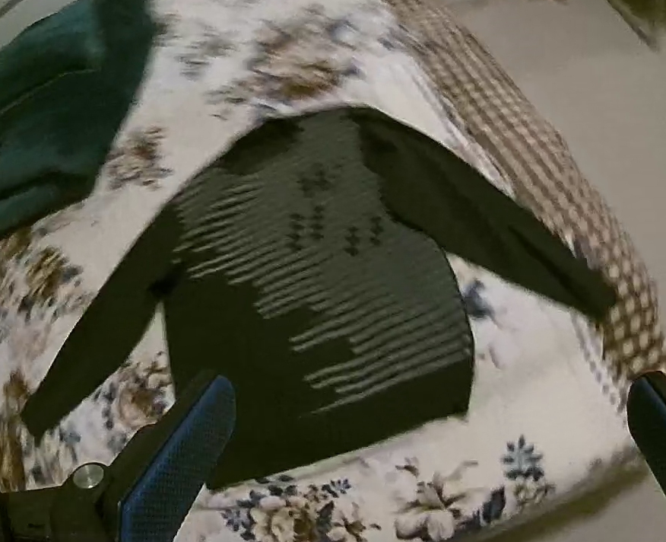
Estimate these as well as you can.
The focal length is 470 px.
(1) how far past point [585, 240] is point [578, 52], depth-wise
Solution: Approximately 0.748 metres.
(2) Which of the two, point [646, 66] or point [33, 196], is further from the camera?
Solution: Point [646, 66].
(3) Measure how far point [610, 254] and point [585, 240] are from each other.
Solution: Approximately 0.045 metres.
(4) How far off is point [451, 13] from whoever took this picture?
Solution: Approximately 0.925 metres.
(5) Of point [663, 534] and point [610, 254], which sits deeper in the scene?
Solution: Point [663, 534].
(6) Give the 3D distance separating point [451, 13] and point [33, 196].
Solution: Approximately 1.103 metres.
